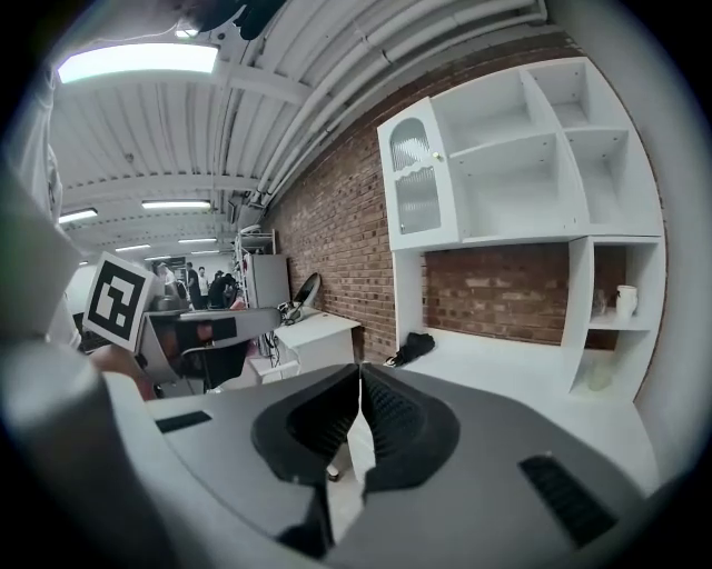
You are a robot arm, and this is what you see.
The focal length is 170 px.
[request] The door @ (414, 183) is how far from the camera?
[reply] 0.61 m
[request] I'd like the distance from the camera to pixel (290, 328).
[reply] 1.35 m
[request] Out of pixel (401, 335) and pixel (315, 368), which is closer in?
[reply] pixel (401, 335)
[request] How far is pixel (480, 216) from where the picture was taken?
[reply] 0.64 m
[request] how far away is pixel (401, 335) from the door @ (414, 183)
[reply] 0.68 m
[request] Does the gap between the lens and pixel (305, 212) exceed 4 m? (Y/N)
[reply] N
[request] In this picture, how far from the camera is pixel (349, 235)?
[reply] 1.42 m
